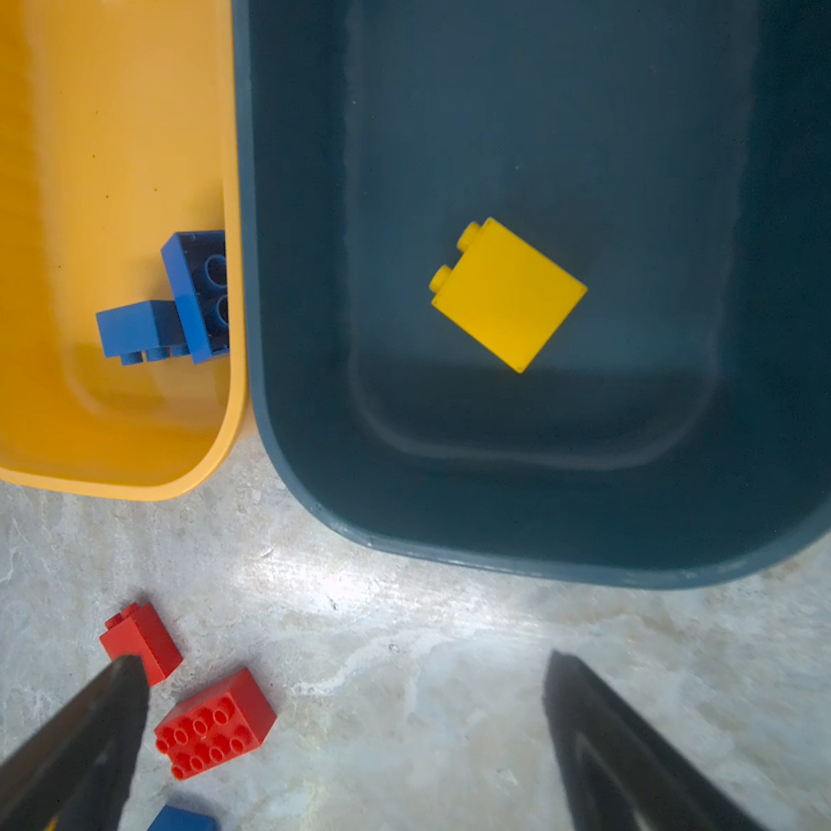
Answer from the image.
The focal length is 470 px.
The breadth of the yellow brick near (507, 296) is about 1.5 inches.
Measured from the camera, the small blue plastic brick near (194, 249) is 7.5 inches away.
Of the yellow brick near (507, 296) and the yellow tub, the one in front from the camera's view is the yellow brick.
